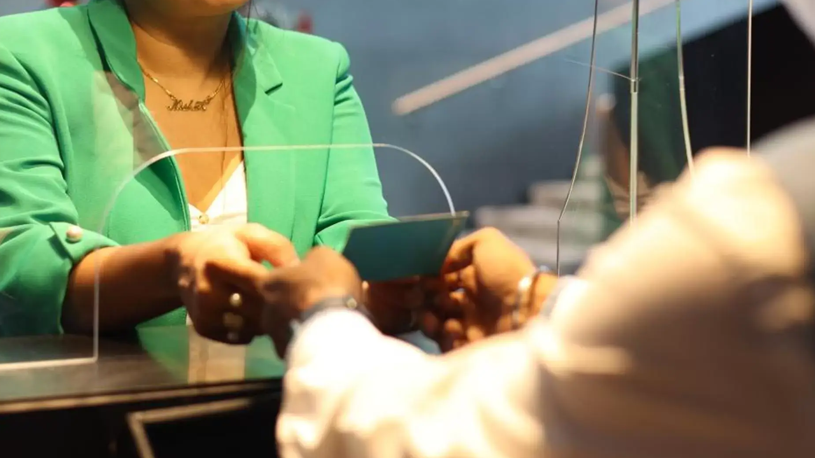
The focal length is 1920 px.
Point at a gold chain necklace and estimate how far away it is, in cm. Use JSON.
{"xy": [186, 101], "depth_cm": 175.3}
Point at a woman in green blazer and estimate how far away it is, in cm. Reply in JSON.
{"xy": [127, 70], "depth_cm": 172.6}
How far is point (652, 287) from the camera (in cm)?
111.6
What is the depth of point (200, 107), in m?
1.757
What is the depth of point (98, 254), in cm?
163.4
